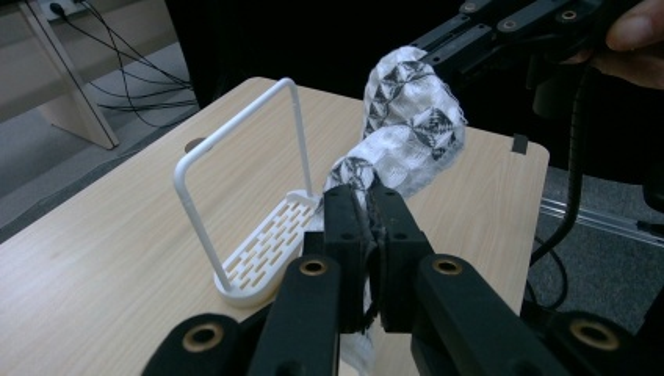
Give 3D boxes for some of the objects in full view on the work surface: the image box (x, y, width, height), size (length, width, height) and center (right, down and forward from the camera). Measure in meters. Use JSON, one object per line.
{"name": "white towel rack", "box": [174, 78, 145, 229], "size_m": [0.217, 0.181, 0.046], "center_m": [-0.079, 0.026, 0.434]}

